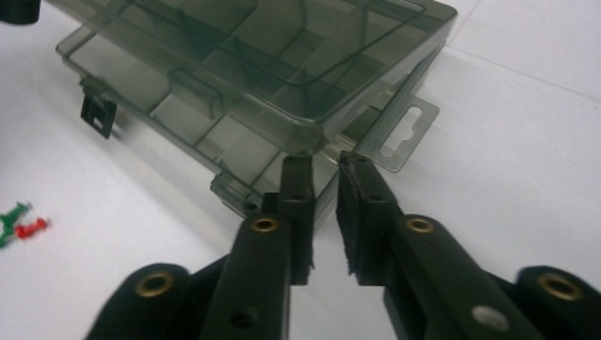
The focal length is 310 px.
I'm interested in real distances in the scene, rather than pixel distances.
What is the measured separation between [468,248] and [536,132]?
0.081 meters

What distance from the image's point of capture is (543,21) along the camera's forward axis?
0.205 metres

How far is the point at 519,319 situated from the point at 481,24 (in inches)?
8.81

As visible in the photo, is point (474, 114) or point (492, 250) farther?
point (474, 114)

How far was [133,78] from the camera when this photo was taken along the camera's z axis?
191mm

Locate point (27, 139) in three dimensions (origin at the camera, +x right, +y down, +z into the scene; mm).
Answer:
(-192, -21, 216)

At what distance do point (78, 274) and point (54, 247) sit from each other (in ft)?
0.084

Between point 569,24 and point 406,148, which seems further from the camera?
point 569,24

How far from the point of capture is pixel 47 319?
0.161 m

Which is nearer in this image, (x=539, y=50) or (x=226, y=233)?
(x=226, y=233)

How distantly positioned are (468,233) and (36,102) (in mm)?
305

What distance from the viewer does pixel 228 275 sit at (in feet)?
0.186

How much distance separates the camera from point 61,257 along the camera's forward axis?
0.575 feet

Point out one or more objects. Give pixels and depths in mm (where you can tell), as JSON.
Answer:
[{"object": "pins", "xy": [20, 225], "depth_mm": 180}, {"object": "box", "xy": [248, 64]}]

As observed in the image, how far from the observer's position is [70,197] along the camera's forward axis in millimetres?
191

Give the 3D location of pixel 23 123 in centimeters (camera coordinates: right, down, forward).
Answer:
(-20.1, -3.3, 22.3)

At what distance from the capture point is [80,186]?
194 mm

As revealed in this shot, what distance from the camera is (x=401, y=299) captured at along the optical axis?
0.224ft
